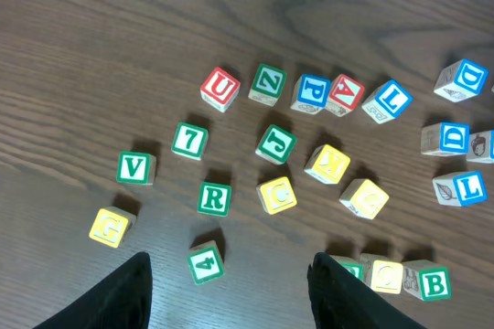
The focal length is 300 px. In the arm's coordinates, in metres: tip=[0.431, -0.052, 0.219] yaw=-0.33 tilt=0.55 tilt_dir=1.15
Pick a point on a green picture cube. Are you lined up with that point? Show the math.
Green picture cube: at (212, 202)
Going straight down, the gripper lands at: (215, 216)
Offset right in the image ≈ -0.003 m
Offset up in the image ≈ 0.015 m
Image right, in the arm's axes = (cos(yaw), sin(yaw)) = (cos(-0.33), sin(-0.33)) = (0.946, -0.324)
Image up, in the arm's axes = (-sin(yaw), cos(yaw)) = (0.324, 0.946)
Move = offset right × image right + offset up × image up = -0.003 × (0.946, -0.324) + 0.015 × (0.324, 0.946) = (0.002, 0.015) m
Goal = tip + move = (0.431, -0.052) + (0.002, 0.015) = (0.433, -0.037) m
Length of the move = √(0.002² + 0.015²) = 0.015 m
Lined up (within 0.02 m)? 0.015 < 0.02, so yes
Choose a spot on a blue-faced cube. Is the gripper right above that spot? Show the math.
Blue-faced cube: at (462, 77)
Going straight down, the gripper lands at: (215, 216)
Offset right in the image ≈ 0.254 m
Offset up in the image ≈ 0.146 m
Image right, in the arm's axes = (cos(yaw), sin(yaw)) = (cos(-0.33), sin(-0.33)) = (0.946, -0.324)
Image up, in the arm's axes = (-sin(yaw), cos(yaw)) = (0.324, 0.946)
Move = offset right × image right + offset up × image up = 0.254 × (0.946, -0.324) + 0.146 × (0.324, 0.946) = (0.288, 0.056) m
Goal = tip + move = (0.431, -0.052) + (0.288, 0.056) = (0.719, 0.004) m
Length of the move = √(0.288² + 0.056²) = 0.293 m
Lined up (within 0.02 m)? 0.293 ≥ 0.02, so no
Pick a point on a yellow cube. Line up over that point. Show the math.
Yellow cube: at (275, 190)
Going straight down, the gripper lands at: (215, 216)
Offset right in the image ≈ 0.058 m
Offset up in the image ≈ 0.027 m
Image right, in the arm's axes = (cos(yaw), sin(yaw)) = (cos(-0.33), sin(-0.33)) = (0.946, -0.324)
Image up, in the arm's axes = (-sin(yaw), cos(yaw)) = (0.324, 0.946)
Move = offset right × image right + offset up × image up = 0.058 × (0.946, -0.324) + 0.027 × (0.324, 0.946) = (0.064, 0.007) m
Goal = tip + move = (0.431, -0.052) + (0.064, 0.007) = (0.495, -0.045) m
Length of the move = √(0.064² + 0.007²) = 0.064 m
Lined up to begin with (within 0.02 m)? 0.064 ≥ 0.02, so no
